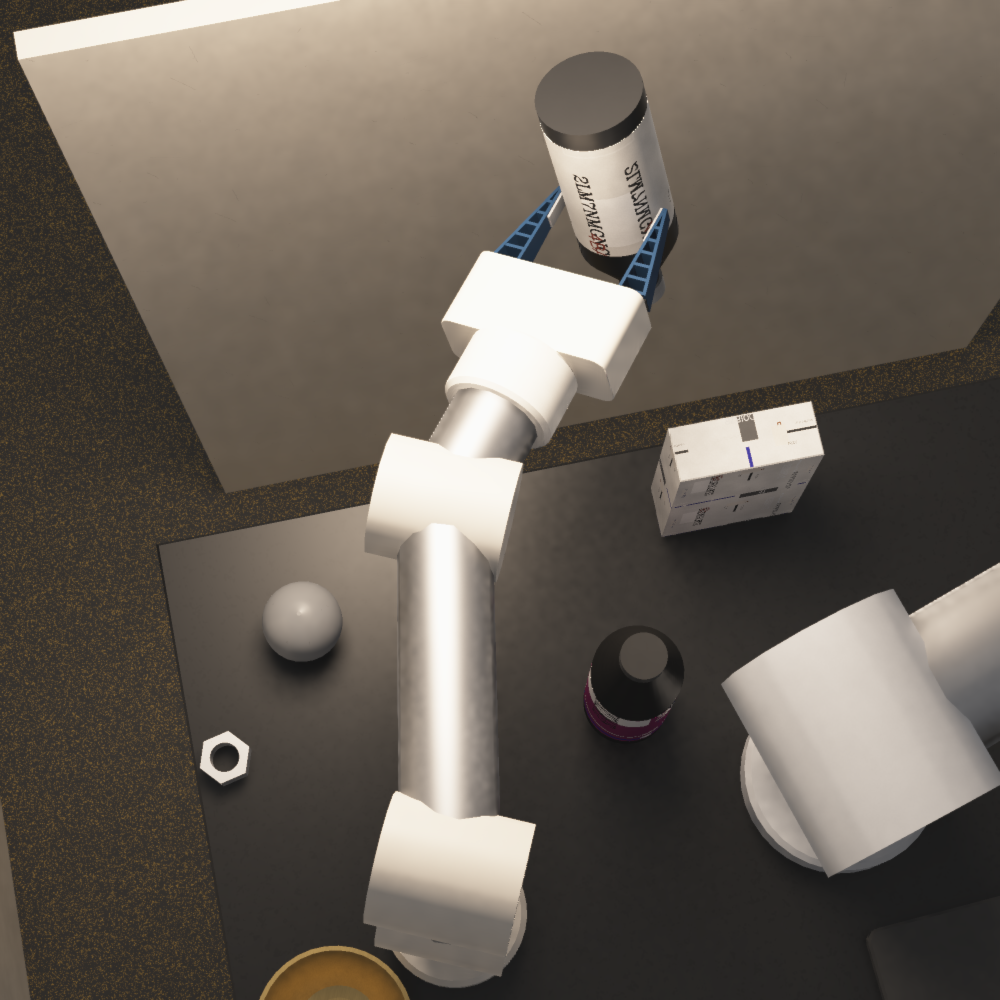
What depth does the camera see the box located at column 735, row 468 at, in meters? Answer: 1.41 m.
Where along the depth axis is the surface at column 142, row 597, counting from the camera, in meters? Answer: 2.47 m.
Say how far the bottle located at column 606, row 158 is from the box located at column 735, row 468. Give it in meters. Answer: 0.23 m.
